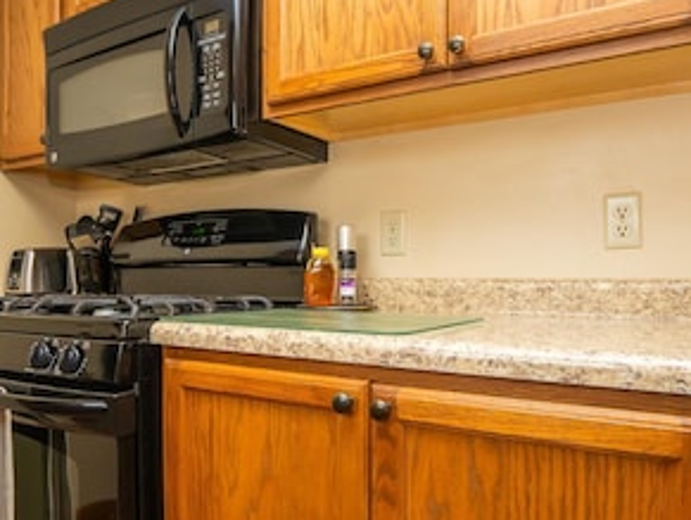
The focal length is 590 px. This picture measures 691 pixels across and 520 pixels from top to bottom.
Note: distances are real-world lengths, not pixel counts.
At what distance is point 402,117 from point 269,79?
342 millimetres

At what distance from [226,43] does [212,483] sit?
971mm

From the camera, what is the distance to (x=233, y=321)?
1143mm

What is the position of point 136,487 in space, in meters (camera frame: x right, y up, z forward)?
(-0.39, -0.43, 1.06)

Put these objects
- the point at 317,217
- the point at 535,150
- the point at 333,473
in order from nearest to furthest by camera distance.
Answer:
1. the point at 333,473
2. the point at 535,150
3. the point at 317,217

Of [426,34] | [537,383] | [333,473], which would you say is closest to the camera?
[537,383]

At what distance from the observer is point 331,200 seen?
5.49 feet

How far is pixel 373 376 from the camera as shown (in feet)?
2.93

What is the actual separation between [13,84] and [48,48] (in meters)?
0.34

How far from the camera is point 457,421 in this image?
0.82 meters

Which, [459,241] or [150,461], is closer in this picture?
[150,461]

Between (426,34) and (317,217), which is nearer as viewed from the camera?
(426,34)

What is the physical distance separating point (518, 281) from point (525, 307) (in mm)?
63

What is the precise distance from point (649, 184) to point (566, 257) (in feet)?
0.73

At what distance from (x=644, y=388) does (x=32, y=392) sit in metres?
1.09

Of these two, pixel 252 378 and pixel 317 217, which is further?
pixel 317 217

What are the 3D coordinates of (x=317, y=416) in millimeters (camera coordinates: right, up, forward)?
(-50, -253, 933)

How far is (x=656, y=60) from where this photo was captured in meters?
1.13

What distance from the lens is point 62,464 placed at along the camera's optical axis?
44.8 inches

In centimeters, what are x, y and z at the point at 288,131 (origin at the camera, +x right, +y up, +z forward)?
(-15, 33, 152)

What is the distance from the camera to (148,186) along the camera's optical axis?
2.05m

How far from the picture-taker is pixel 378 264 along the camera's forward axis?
1.59 m

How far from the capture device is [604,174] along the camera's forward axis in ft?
4.40
